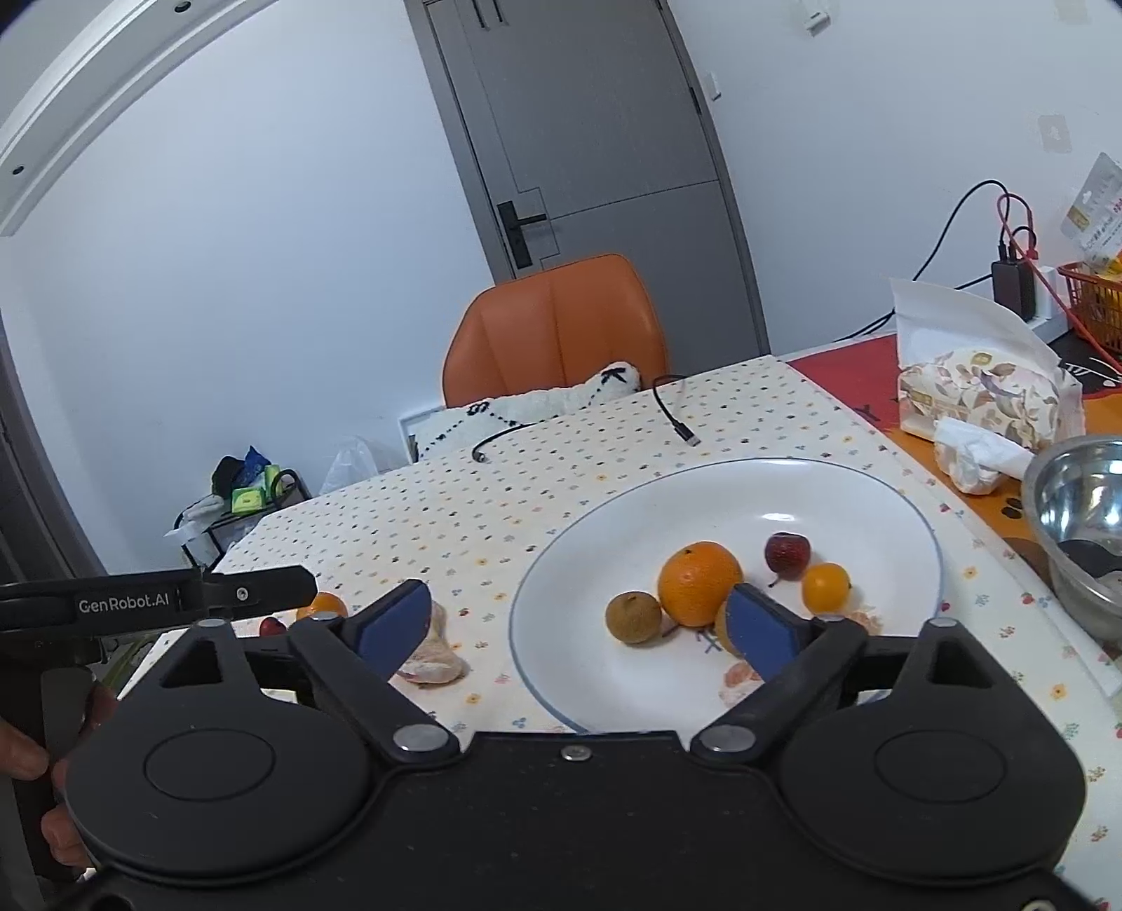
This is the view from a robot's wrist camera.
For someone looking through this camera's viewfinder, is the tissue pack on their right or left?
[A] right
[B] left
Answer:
A
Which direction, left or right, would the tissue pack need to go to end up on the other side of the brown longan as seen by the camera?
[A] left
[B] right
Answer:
A
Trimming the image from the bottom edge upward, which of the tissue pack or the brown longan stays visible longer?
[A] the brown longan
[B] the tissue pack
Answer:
B
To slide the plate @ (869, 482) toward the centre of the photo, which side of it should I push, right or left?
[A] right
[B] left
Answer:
A
